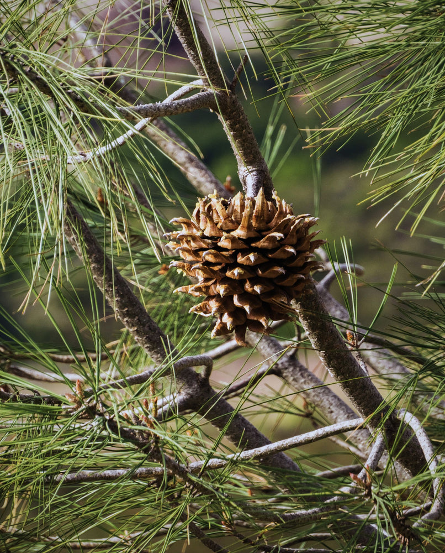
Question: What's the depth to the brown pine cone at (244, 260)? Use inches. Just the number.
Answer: 28.4

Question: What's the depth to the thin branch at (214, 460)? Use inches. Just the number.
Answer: 31.3

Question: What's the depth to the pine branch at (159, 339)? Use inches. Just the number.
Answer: 37.0

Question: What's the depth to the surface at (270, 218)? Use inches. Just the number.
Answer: 29.0

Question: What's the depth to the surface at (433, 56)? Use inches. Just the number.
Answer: 30.1

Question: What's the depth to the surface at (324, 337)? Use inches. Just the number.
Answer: 31.4

